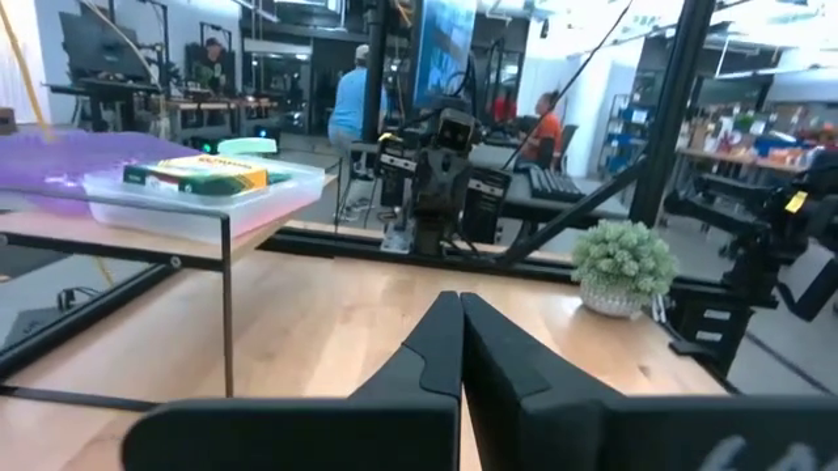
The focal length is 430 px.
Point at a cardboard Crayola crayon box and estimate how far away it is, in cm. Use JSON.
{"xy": [211, 175], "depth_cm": 36.3}
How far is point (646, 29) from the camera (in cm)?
412.6
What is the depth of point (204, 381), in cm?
38.6
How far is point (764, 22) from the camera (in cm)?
425.6
